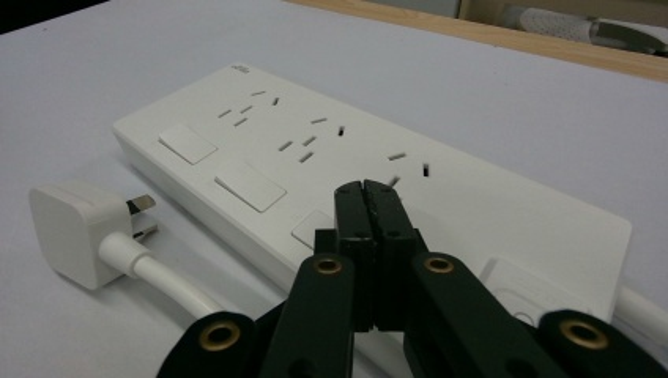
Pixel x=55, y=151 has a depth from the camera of 0.197 metres.
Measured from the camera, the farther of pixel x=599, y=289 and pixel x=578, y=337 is pixel x=599, y=289.
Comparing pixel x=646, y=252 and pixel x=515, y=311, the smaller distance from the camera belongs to pixel x=515, y=311.
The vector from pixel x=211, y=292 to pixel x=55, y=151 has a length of 0.146 metres.
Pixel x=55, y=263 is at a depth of 0.132 metres.
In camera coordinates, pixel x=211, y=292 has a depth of 0.131 metres.
